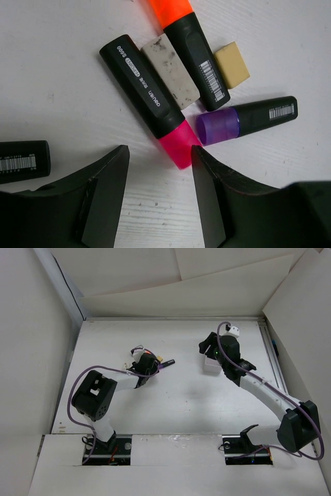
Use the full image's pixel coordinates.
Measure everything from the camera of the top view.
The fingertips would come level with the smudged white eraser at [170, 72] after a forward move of 42 mm.
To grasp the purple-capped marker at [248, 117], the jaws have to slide right.
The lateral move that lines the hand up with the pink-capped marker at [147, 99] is 7 mm to the left.
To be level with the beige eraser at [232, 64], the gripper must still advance 59 mm.
